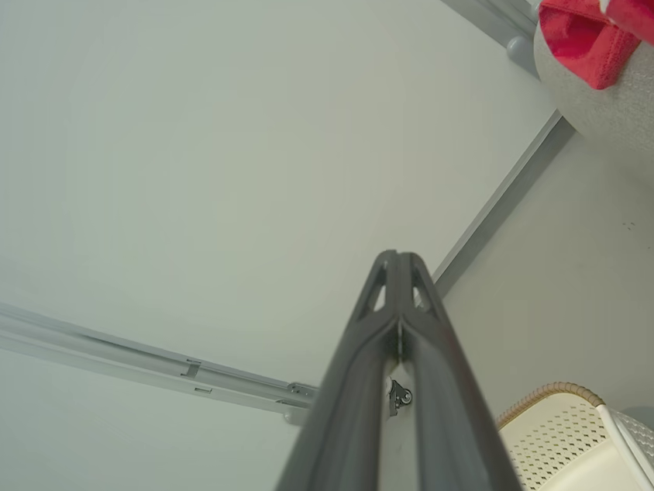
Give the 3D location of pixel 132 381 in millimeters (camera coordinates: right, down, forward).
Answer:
(-382, 269, 819)

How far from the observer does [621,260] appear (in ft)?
1.62

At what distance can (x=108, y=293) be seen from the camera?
2.861 feet

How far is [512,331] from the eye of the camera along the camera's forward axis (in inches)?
25.72

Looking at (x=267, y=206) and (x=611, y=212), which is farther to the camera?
(x=267, y=206)

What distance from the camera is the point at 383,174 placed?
0.72 meters

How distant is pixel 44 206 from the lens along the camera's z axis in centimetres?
79.8

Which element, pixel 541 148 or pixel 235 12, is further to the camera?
pixel 541 148

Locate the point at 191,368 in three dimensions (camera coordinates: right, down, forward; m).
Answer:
(-0.289, 0.265, 0.882)

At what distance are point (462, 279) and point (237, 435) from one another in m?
0.59

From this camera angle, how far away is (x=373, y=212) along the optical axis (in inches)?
30.36

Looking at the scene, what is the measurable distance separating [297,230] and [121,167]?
339 millimetres

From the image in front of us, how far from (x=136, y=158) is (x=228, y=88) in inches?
8.79

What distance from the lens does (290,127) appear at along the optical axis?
685 millimetres

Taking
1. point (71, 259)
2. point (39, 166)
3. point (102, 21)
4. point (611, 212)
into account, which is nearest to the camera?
point (611, 212)

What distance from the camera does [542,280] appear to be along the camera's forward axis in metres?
0.62

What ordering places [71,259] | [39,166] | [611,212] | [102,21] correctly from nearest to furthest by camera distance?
[611,212] < [102,21] < [39,166] < [71,259]

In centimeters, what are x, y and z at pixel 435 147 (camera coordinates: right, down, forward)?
(20.3, -18.4, 68.5)

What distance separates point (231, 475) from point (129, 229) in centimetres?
53.5

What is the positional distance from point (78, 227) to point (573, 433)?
36.15 inches

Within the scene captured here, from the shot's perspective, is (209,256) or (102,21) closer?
(102,21)

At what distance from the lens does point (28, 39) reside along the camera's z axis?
0.62 m

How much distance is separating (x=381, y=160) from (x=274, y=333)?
1.707 ft
